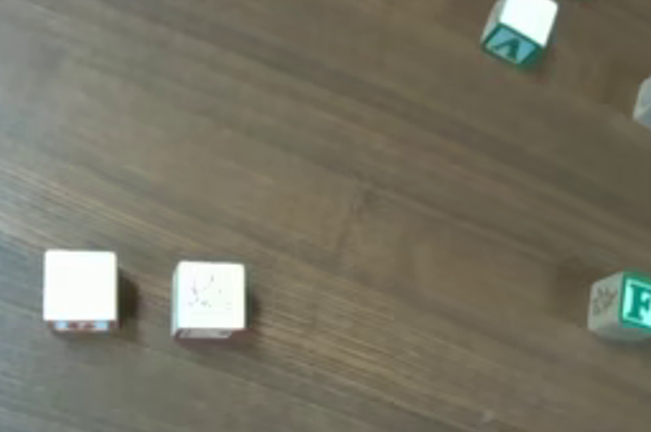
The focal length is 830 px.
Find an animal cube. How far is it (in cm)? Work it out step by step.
Pixel: (629, 296)
Opposite edges: (628, 273), (628, 339)
Size in the image = 339 − 273 = 66 px
Real size ≈ 3.6 cm
Distance = focal length × real size ÷ size in the image = 830 × 3.6 ÷ 66 = 45.3 cm
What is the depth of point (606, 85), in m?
0.508
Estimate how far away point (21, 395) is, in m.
0.364
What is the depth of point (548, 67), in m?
0.496
